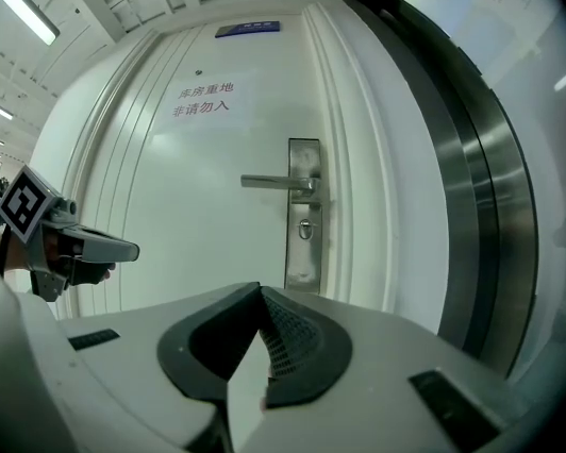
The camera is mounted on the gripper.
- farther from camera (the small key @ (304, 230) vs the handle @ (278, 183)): the small key
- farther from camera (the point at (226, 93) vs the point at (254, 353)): the point at (226, 93)
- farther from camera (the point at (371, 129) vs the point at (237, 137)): the point at (237, 137)
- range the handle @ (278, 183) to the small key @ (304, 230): 112 millimeters
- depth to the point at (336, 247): 300 millimeters
